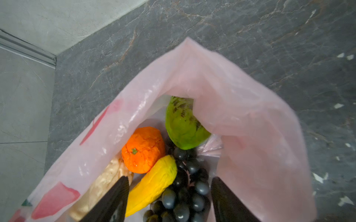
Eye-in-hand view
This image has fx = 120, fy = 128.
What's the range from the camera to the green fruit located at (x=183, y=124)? The depth is 13.4 cm.
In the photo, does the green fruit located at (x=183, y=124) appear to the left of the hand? No.
